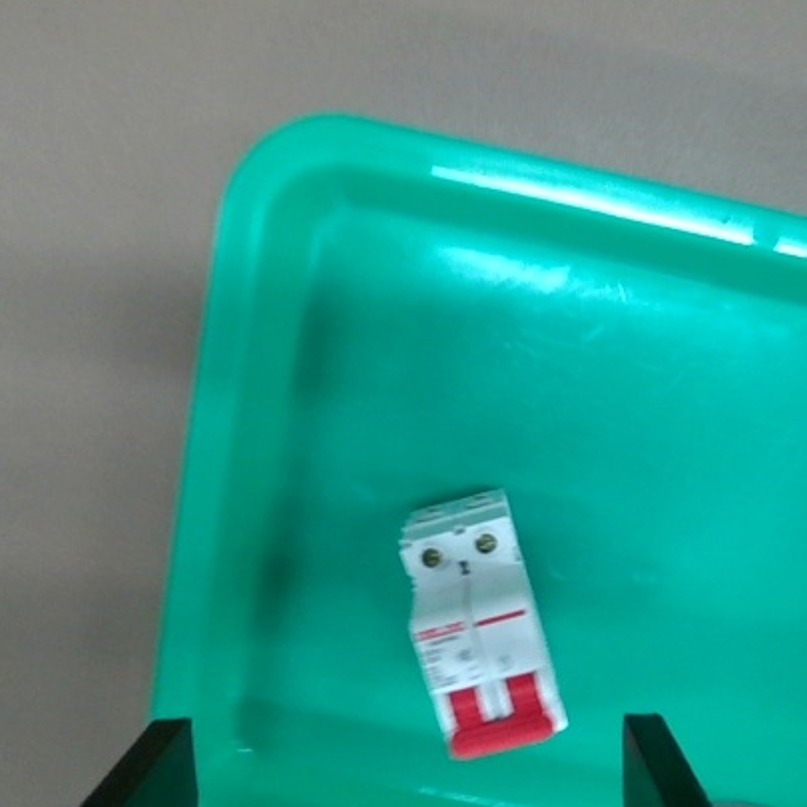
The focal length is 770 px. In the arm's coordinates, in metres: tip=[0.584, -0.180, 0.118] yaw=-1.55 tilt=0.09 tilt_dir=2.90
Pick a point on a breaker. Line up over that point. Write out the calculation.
Breaker: pixel (479, 626)
Going straight down, the gripper lands at: (425, 610)
Gap right in the picture ~ 0.016 m
Gap up in the picture ~ -0.004 m
Picture right, in the arm's axes = (cos(yaw), sin(yaw)) = (cos(-1.55), sin(-1.55)) = (0.021, -1.000)
Picture up, in the arm's axes = (-sin(yaw), cos(yaw)) = (1.000, 0.021)
Move = gap right * picture right + gap up * picture up = 0.016 * (0.021, -1.000) + (-0.004) * (1.000, 0.021) = (-0.004, -0.016) m
Goal = tip + move = (0.584, -0.180) + (-0.004, -0.016) = (0.580, -0.196) m
Distance to move = sqrt((-0.004)**2 + (-0.016)**2) = 0.016 m
Lined up already (within 0.02 m)? 0.016 < 0.02, so yes
